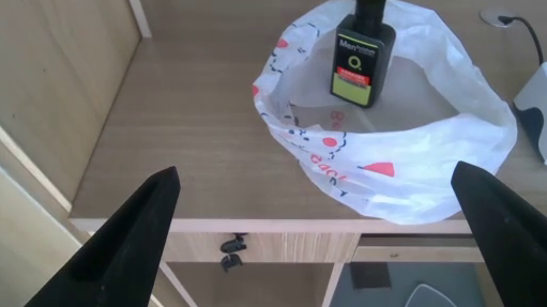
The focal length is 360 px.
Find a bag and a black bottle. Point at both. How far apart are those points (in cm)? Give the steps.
Bag: pixel (378, 153), depth ≈ 27.7 cm
Black bottle: pixel (365, 36), depth ≈ 39.0 cm
Gap across the image ≈ 14.3 cm
Depth gap = 39.0 − 27.7 = 11.3 cm
Straight-line distance = √(gap across the image² + depth gap²) = √(14.3² + 11.3²) = 18.2 cm
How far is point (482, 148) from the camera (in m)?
0.299
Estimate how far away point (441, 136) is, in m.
0.281
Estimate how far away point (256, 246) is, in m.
0.441
